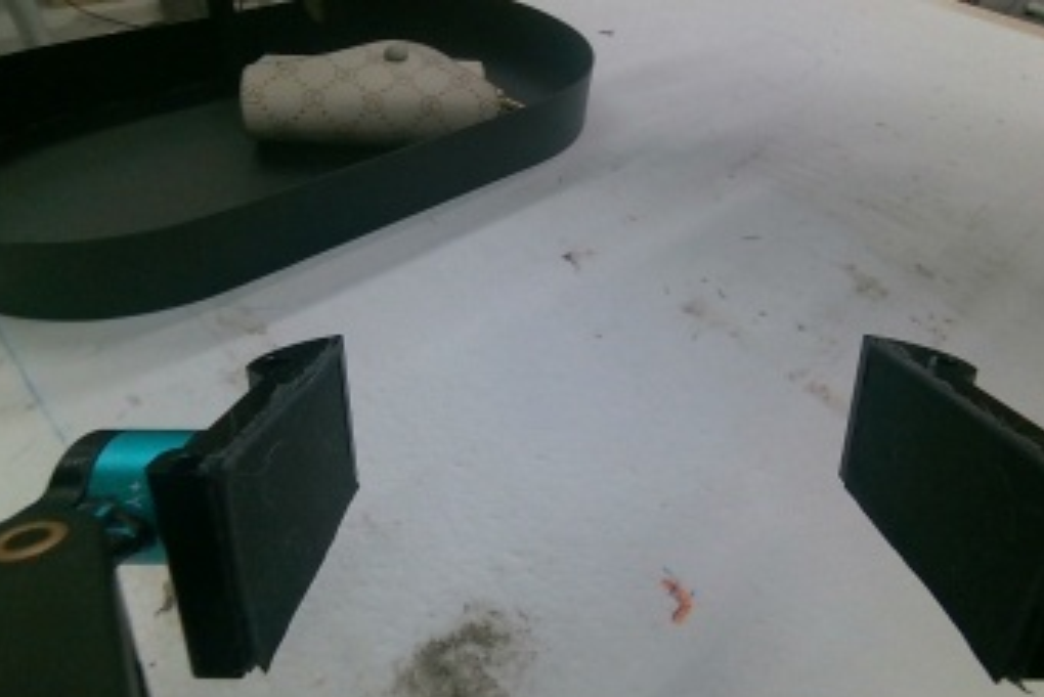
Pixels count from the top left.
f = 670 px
### Give me a length estimate for the beige patterned key pouch. (Unit: cm)
10.8

### Work out how far the black tray at x=93, y=204 is from the beige patterned key pouch at x=385, y=93. (Unit: cm)
12.2

